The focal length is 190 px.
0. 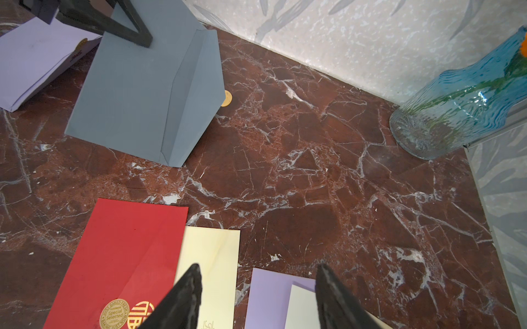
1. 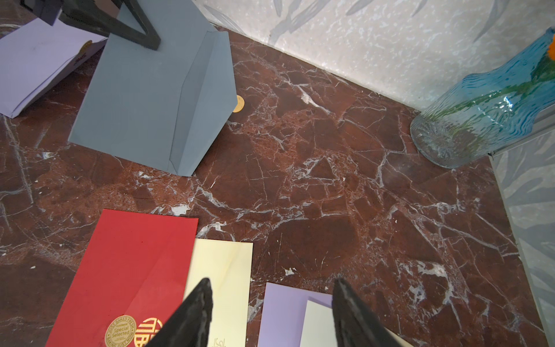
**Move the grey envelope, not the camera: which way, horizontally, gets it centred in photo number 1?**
Right

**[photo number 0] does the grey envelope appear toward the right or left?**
Left

